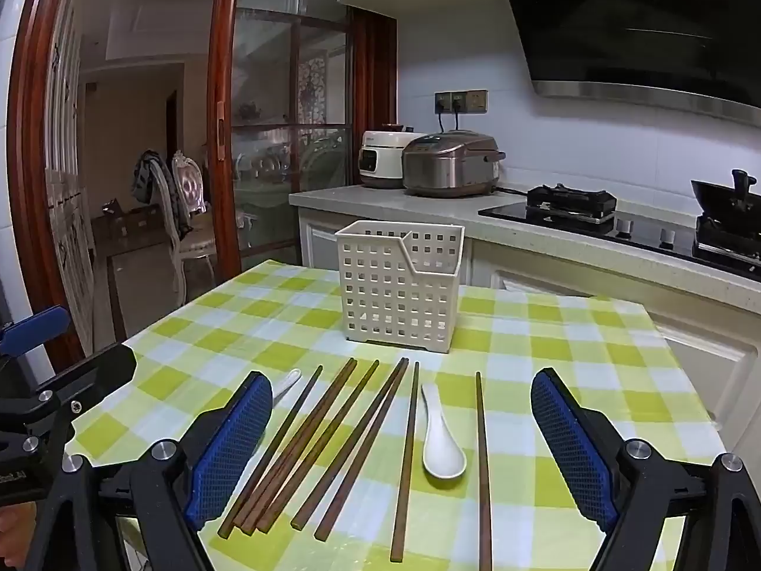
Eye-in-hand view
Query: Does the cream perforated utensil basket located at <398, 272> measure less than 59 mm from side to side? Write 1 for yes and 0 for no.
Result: 0
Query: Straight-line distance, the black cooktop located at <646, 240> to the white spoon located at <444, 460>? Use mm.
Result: 628 mm.
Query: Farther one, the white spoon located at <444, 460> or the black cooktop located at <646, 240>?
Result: The black cooktop.
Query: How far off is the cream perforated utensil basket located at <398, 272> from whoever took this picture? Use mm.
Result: 427 mm.
